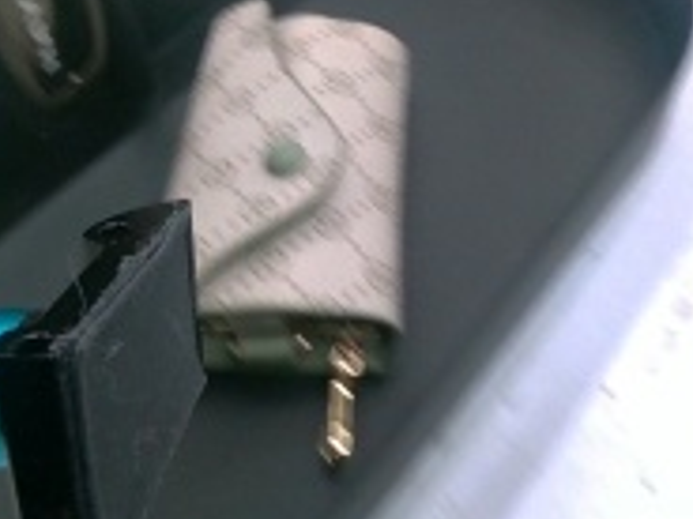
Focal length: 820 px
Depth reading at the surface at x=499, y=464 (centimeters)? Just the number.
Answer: 19.2
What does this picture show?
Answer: A blurry close-up of a beige patterned pouch with a green snap and a gold-coloured metal clasp hanging from it, lying on a dark surface beside a black gripper part.
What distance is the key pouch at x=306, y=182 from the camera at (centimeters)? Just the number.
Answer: 19.6
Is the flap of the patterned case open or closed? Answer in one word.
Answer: Closed
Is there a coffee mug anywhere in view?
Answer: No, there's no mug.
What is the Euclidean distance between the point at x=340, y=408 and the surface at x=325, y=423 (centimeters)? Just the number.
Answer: 0.5
